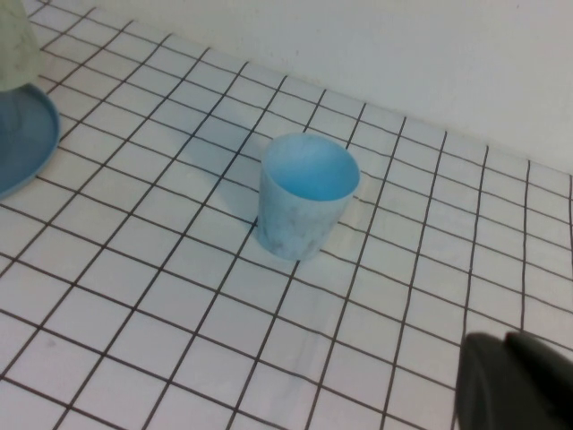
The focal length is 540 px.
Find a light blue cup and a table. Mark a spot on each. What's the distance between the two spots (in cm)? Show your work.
Light blue cup: pixel (303, 201), depth ~ 38.6 cm
Table: pixel (179, 296), depth ~ 41.2 cm
Offset in the image plane ~ 11.8 cm
Depth offset = 41.2 - 38.6 = 2.6 cm
Distance = sqrt(offset in the image plane**2 + depth offset**2) = sqrt(11.8**2 + 2.6**2) = 12.1 cm
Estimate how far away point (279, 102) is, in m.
0.604
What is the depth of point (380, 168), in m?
0.564
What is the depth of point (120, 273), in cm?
41.5
